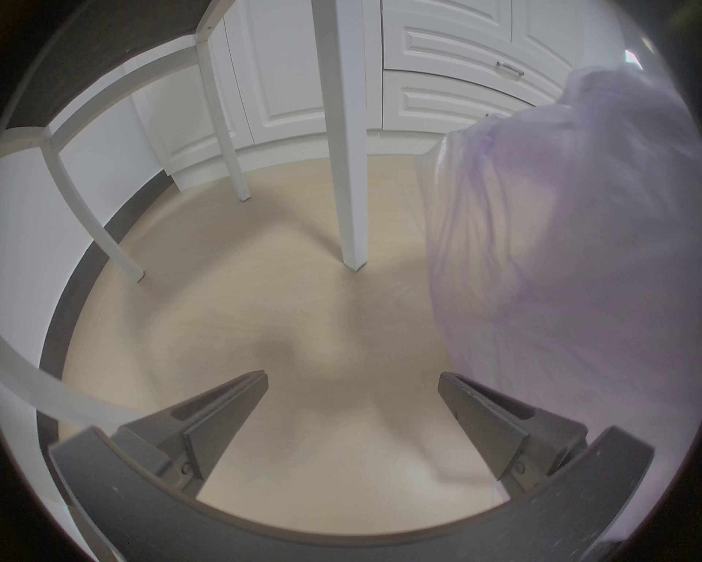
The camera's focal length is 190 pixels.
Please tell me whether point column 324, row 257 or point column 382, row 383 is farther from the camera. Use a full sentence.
Between point column 324, row 257 and point column 382, row 383, the greater distance from the camera belongs to point column 324, row 257.
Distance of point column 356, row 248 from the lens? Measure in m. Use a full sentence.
From the lens, point column 356, row 248 is about 0.23 m away.
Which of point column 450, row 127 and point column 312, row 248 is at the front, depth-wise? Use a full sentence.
In the depth comparison of point column 450, row 127 and point column 312, row 248, the closer one is point column 312, row 248.
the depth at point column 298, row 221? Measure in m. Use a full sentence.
The camera is separated from point column 298, row 221 by 0.35 m.
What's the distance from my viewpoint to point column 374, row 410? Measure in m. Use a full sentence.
In this image, the depth of point column 374, row 410 is roughly 0.16 m.
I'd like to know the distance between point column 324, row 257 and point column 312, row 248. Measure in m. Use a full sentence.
Measured point to point, point column 324, row 257 and point column 312, row 248 are 0.03 m apart.
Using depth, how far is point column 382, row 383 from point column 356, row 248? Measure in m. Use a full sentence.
In the real scene, point column 382, row 383 and point column 356, row 248 are separated by 0.16 m, point to point.
